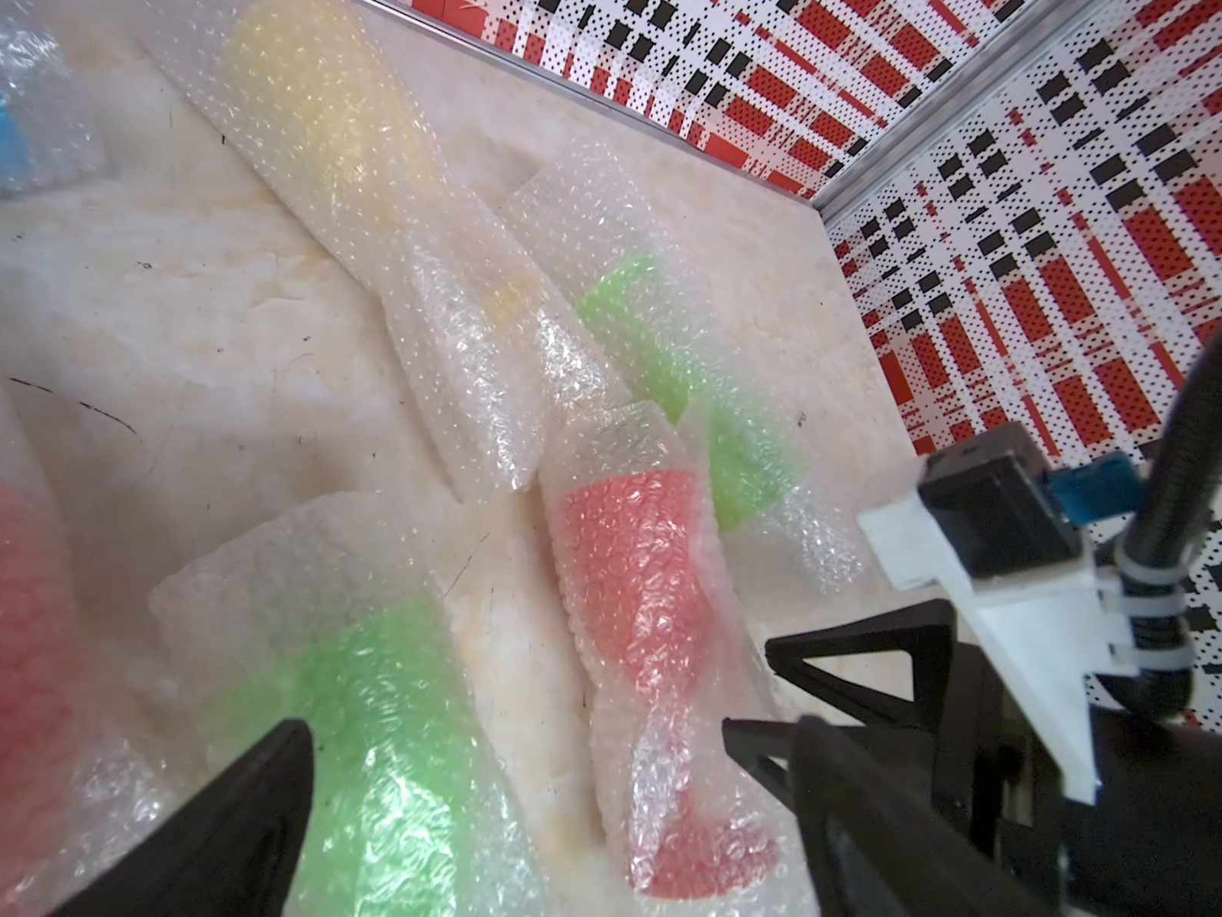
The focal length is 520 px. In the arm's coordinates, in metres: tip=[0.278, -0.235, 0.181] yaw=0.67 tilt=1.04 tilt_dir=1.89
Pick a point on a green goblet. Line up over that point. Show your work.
Green goblet: pixel (363, 698)
Where the gripper would land: (409, 742)
Gap right in the picture ≈ -0.017 m
Gap up in the picture ≈ 0.012 m
Picture right, in the arm's axes = (cos(yaw), sin(yaw)) = (cos(0.67), sin(0.67)) = (0.784, 0.621)
Picture up, in the arm's axes = (-sin(yaw), cos(yaw)) = (-0.621, 0.784)
Move = gap right × picture right + gap up × picture up = -0.017 × (0.784, 0.621) + 0.012 × (-0.621, 0.784) = (-0.021, -0.001) m
Target = tip + move = (0.278, -0.235) + (-0.021, -0.001) = (0.257, -0.236) m
Distance to move = √((-0.021)² + (-0.001)²) = 0.021 m
Lined up to begin with (within 0.02 m)? 0.021 ≥ 0.02, so no
